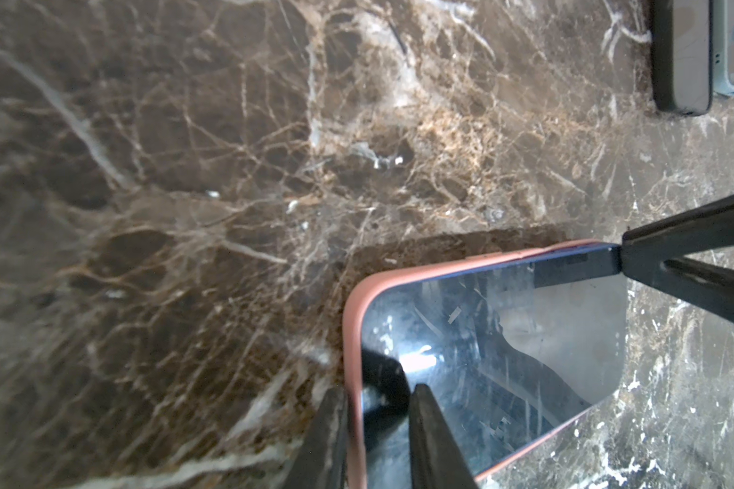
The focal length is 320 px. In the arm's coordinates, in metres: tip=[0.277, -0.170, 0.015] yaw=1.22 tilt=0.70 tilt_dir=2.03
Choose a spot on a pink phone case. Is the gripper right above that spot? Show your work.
Pink phone case: at (351, 334)
Where the gripper would land: (374, 407)
Gap right in the picture ≈ -0.008 m
Gap up in the picture ≈ 0.022 m
Picture right, in the arm's axes = (cos(yaw), sin(yaw)) = (cos(1.22), sin(1.22)) = (0.344, 0.939)
Picture up, in the arm's axes = (-sin(yaw), cos(yaw)) = (-0.939, 0.344)
Move = gap right × picture right + gap up × picture up = -0.008 × (0.344, 0.939) + 0.022 × (-0.939, 0.344) = (-0.023, 0.000) m
Target = tip + move = (0.277, -0.170) + (-0.023, 0.000) = (0.254, -0.170) m
Length of the move = √((-0.023)² + 0.000²) = 0.023 m
Lined up (within 0.02 m)? 0.023 ≥ 0.02, so no
